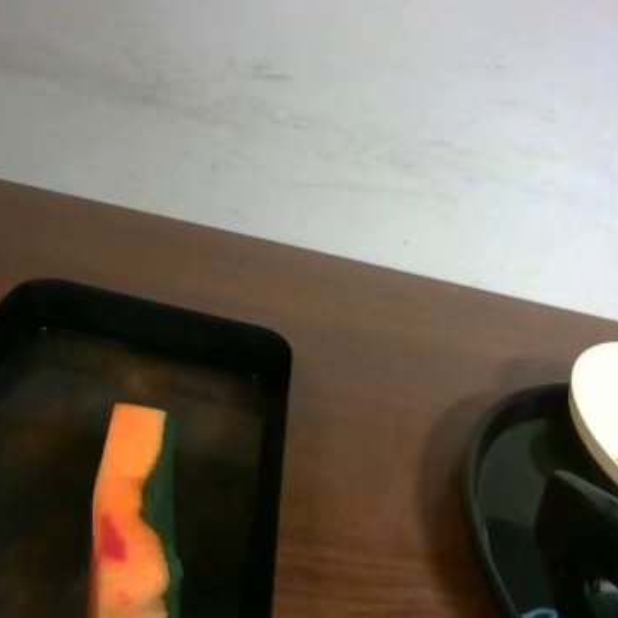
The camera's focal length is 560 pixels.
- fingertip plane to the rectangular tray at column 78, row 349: 259mm
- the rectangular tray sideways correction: Left: 130mm
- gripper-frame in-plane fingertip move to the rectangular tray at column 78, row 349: Left: 130mm, down: 120mm
